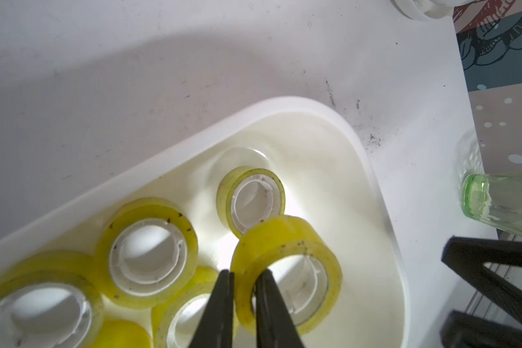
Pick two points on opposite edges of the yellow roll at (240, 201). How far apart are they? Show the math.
True size ≈ 4.2 cm
Edge pixels: (218, 214), (279, 179)
Apparent size = √((279 − 218)² + (214 − 179)²) = 70 px
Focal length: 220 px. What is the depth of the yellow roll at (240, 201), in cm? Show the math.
Distance from the camera = focal length × true size ÷ apparent size = 220 × 4.2 ÷ 70 = 13.2 cm
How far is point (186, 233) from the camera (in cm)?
11.5
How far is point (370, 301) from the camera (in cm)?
13.0
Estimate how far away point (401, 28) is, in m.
0.218
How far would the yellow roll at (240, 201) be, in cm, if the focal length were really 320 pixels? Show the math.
Distance from the camera = focal length × true size ÷ apparent size = 320 × 4.2 ÷ 70 = 19.2 cm
